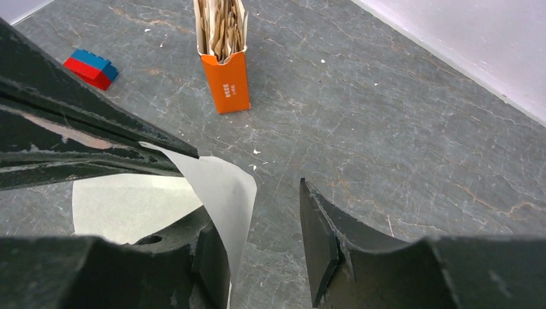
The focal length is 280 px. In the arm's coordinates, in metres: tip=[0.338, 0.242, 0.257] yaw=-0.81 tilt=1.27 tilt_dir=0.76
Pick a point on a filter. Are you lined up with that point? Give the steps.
Filter: pixel (222, 187)
Going straight down, the gripper lands at: (267, 236)
Gap right in the picture ~ -0.021 m
Gap up in the picture ~ -0.008 m, after correcting for the viewing angle (in raw pixels, the point is above the landing spot)
Picture right, in the arm's axes = (cos(yaw), sin(yaw)) = (cos(-0.81), sin(-0.81)) = (0.689, -0.724)
Picture up, in the arm's axes = (-sin(yaw), cos(yaw)) = (0.724, 0.689)
Move = gap right * picture right + gap up * picture up = -0.021 * (0.689, -0.724) + (-0.008) * (0.724, 0.689) = (-0.020, 0.010) m
New position = tip + move = (0.338, 0.242) + (-0.020, 0.010) = (0.318, 0.252) m
Length of the move = sqrt((-0.020)**2 + 0.010**2) = 0.022 m
Lined up (within 0.02 m)? 0.022 >= 0.02, so no
